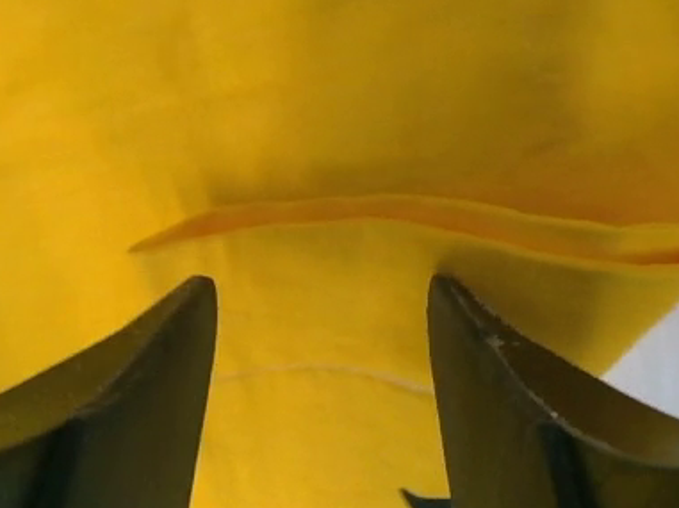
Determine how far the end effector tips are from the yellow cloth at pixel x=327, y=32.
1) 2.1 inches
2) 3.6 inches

1

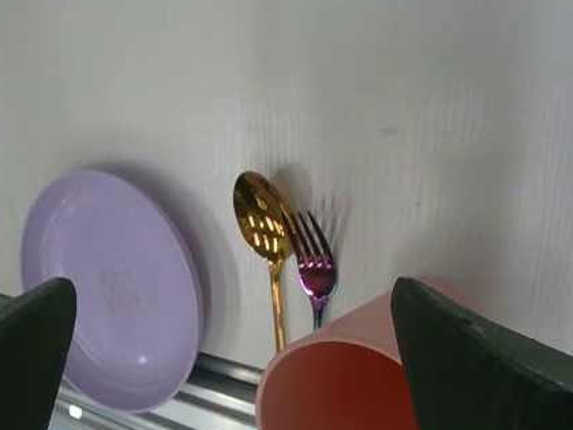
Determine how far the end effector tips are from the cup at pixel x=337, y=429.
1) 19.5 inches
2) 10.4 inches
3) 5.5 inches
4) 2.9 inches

3

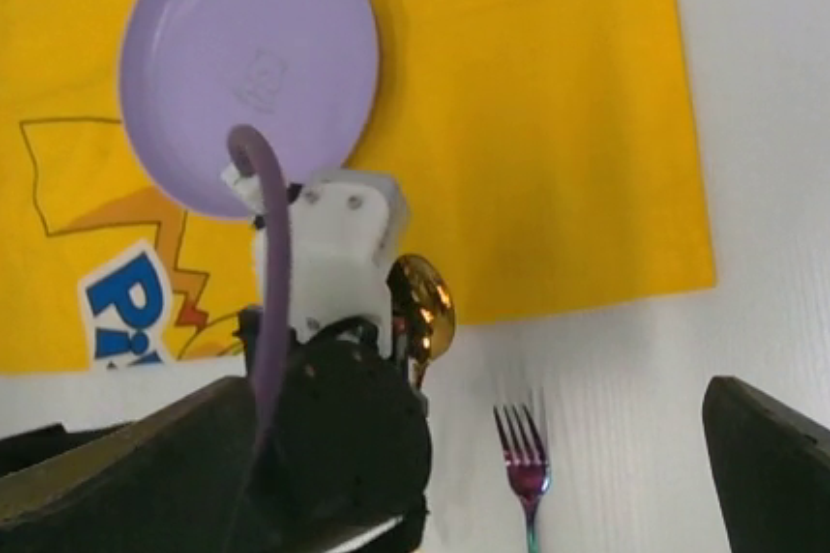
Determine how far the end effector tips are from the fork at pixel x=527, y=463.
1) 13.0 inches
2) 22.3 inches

1

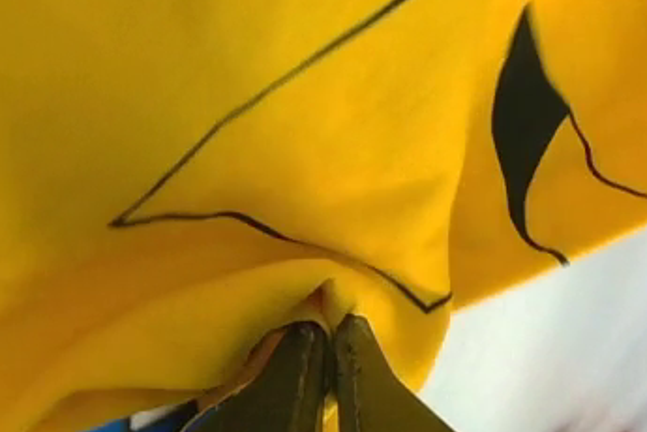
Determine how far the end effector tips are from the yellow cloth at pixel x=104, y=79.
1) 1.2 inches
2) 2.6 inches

2

